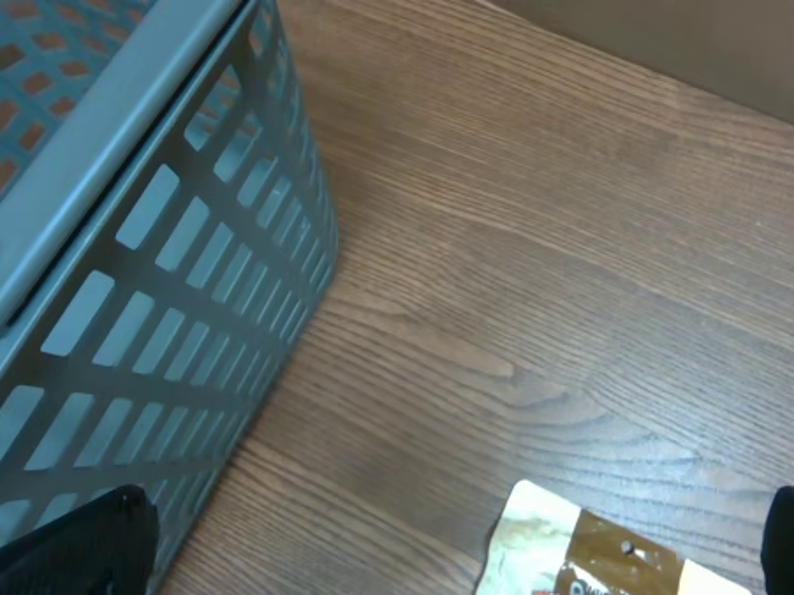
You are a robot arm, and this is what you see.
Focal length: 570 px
- how much further does the gripper need to advance to be level with the snack bag at column 562, row 553
Measure in mm.
- 180 millimetres
- From the camera's perspective on the wrist, up or down to point at the snack bag at column 562, row 553?
- down
- what's the forward distance to the grey slatted basket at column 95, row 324 from the fingertips along the gripper's pointing direction
Measure in mm.
- 82 millimetres
- How far must the arm move sideways so the gripper is aligned with the snack bag at column 562, row 553 in mm?
- right by 67 millimetres
- The grey slatted basket sideways from the fingers: how far in mm?
- left by 107 millimetres
